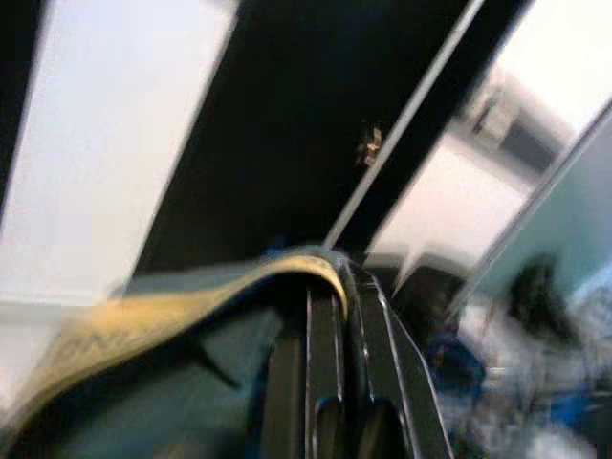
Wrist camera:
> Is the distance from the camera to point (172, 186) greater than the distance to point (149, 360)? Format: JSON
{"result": true}
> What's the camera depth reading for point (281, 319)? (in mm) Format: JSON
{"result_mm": 97}
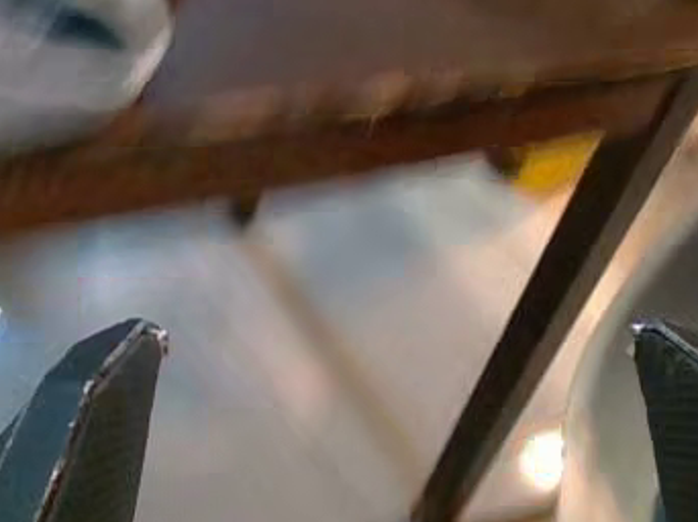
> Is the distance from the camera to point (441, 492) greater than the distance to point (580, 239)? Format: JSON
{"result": true}
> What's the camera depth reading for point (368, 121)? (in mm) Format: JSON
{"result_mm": 359}
